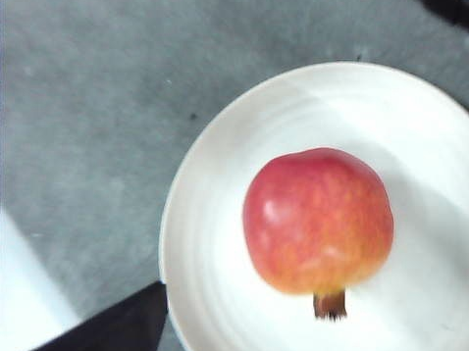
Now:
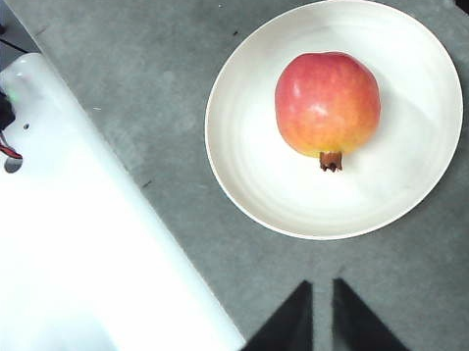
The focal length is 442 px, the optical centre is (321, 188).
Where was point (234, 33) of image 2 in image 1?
[193, 117]
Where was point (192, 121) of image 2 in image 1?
[151, 243]
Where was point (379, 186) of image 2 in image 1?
[407, 327]
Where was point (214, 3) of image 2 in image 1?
[163, 78]
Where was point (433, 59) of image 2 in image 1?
[460, 136]
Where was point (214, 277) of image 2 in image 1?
out of view
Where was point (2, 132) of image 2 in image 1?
out of view
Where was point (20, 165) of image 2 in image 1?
out of view
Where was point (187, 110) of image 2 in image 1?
[144, 228]
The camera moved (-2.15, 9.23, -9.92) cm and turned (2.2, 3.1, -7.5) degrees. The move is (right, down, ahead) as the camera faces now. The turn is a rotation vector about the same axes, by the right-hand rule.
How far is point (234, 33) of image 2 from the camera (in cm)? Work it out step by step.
Match in image 1: (193, 117)
Lens distortion: small
With the camera's turn undone = (193, 117) rotated by (-2.2, -3.1, 7.5) degrees = (177, 115)
Shift in y = 115 − 33 = 82 px
Pixels from centre = 115 − 188 = -73 px
Depth = (focal length × move down − pixels from centre × move ahead) ÷ shift = (442 × 9.23 − (-73) × (-9.92)) ÷ 82 = (4079.66 − 724.16) ÷ 82 = 3355.5 ÷ 82 = 40.9 cm
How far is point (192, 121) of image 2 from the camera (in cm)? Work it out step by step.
Match in image 1: (151, 243)
Lens distortion: small
With the camera's turn undone = (151, 243) rotated by (-2.2, -3.1, 7.5) degrees = (115, 237)
Shift in y = 237 − 121 = 116 px
Pixels from centre = 237 − 188 = 49 px
Depth = (focal length × move down − pixels from centre × move ahead) ÷ shift = (442 × 9.23 − 49 × (-9.92)) ÷ 116 = (4079.66 − (-486.08)) ÷ 116 = 4565.74 ÷ 116 = 39.4 cm
